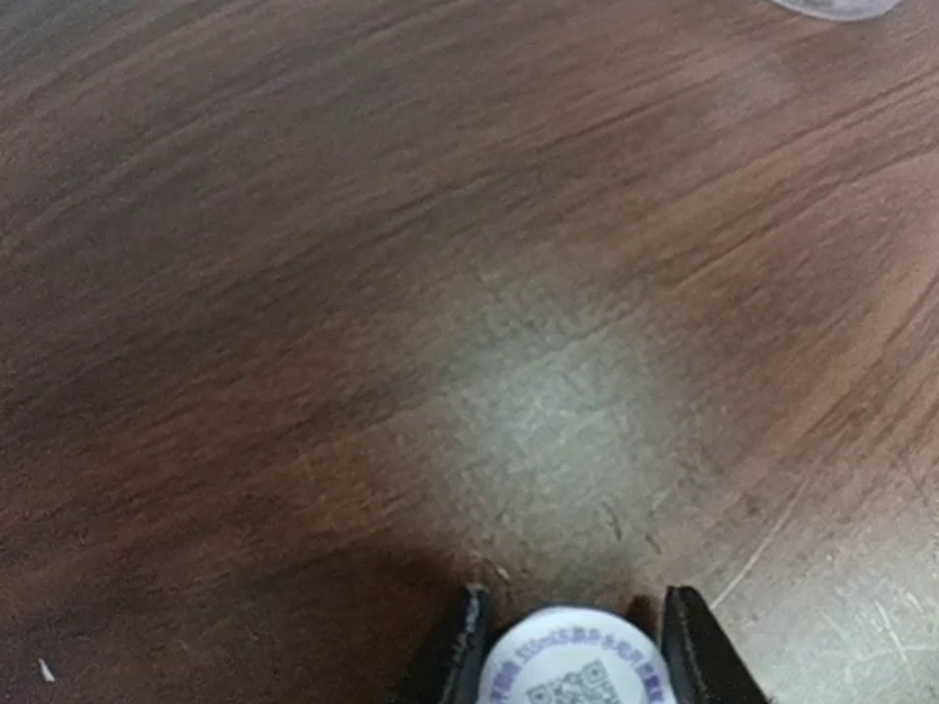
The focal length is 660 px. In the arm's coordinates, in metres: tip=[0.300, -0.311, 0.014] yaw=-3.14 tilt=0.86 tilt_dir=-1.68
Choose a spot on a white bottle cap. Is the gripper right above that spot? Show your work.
White bottle cap: pixel (578, 691)
Spot straight below the gripper: (576, 617)
Offset right in the image ≈ -0.001 m
Offset up in the image ≈ -0.010 m
Image right, in the arm's axes = (cos(yaw), sin(yaw)) = (cos(-3.14), sin(-3.14)) = (-1.000, -0.002)
Image up, in the arm's axes = (-sin(yaw), cos(yaw)) = (0.002, -1.000)
Move = offset right × image right + offset up × image up = -0.001 × (-1.000, -0.002) + (-0.010) × (0.002, -1.000) = (0.001, 0.010) m
Goal = tip + move = (0.300, -0.311) + (0.001, 0.010) = (0.301, -0.301) m
Distance to move = √(0.001² + 0.010²) = 0.010 m
Lined up (within 0.02 m)? 0.010 < 0.02, so yes
